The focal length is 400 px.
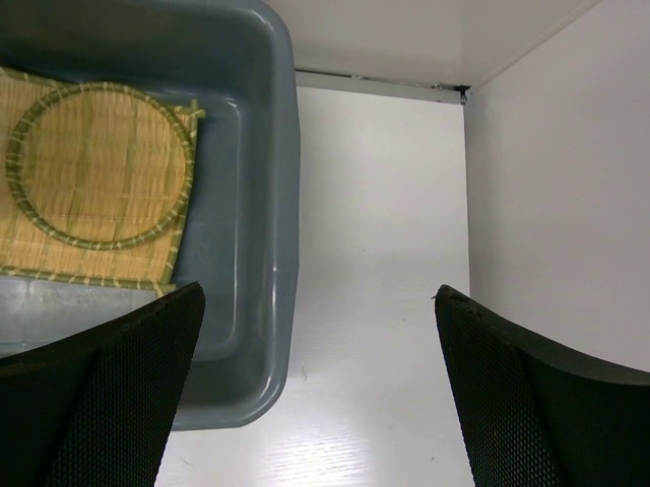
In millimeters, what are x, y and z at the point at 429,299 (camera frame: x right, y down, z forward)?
(128, 80, 535)

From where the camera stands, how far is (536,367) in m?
0.075

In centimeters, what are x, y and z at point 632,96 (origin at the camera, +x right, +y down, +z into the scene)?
(27.0, -13.0, 35.6)

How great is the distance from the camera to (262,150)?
15.78 inches

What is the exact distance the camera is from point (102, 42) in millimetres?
385

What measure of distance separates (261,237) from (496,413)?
30.8cm

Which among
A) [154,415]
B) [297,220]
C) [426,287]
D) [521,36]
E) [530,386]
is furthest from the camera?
[426,287]

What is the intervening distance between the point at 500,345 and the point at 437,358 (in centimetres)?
47.2

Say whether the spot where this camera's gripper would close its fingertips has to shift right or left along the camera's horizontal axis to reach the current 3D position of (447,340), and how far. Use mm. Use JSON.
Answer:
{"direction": "right", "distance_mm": 43}

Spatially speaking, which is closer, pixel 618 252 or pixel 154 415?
pixel 154 415

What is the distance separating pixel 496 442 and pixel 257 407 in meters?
0.270

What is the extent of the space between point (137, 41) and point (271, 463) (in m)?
0.480

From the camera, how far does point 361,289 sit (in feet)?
1.680

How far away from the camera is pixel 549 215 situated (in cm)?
44.8

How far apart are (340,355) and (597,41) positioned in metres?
0.439

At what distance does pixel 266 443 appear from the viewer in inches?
18.38

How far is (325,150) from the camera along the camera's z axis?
516 millimetres

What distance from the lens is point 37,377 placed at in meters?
0.066

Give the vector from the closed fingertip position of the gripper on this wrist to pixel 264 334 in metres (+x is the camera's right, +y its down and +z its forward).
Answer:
(-0.054, 0.063, 0.198)

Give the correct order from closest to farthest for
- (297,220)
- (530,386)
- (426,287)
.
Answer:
(530,386) → (297,220) → (426,287)

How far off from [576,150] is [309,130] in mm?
306

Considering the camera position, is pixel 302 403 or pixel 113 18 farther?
pixel 302 403

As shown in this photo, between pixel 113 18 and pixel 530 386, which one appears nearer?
pixel 530 386

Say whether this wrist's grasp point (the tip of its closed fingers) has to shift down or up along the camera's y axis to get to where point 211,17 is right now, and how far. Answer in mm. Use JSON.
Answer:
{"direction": "up", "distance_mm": 219}

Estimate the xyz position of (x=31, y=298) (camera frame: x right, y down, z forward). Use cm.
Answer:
(-31.4, 6.1, 40.9)

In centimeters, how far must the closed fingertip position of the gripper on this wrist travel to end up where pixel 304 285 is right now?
34.8

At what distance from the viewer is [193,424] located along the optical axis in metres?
0.313
